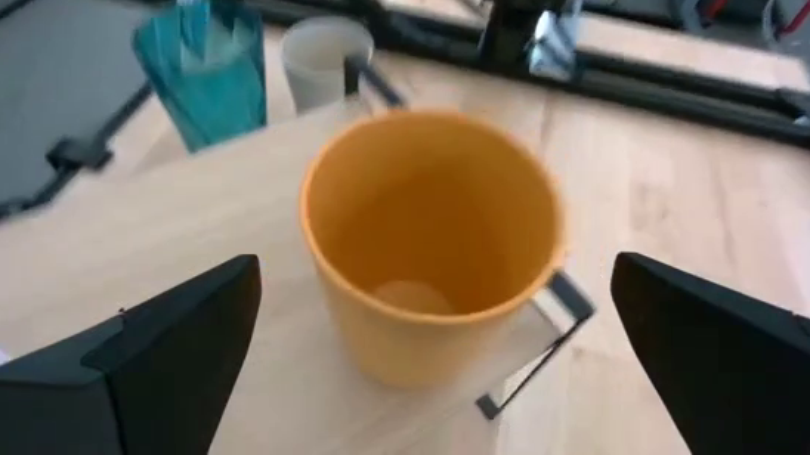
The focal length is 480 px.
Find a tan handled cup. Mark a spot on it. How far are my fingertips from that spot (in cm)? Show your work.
Where the fingertips would meet: pixel (435, 273), depth ≈ 10.9 cm
Tan handled cup: pixel (432, 211), depth ≈ 19.5 cm
Ahead = object depth - fingertip depth = 19.5 - 10.9 = 8.6 cm
Right of the fingertips ≈ 0.7 cm
Down from the fingertips ≈ -1.0 cm
Total distance = √(ahead² + right² + down²) = √(8.6² + 0.7² + (-1.0)²) = 8.7 cm
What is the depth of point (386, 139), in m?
0.168
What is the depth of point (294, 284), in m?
0.234
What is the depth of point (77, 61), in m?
1.813
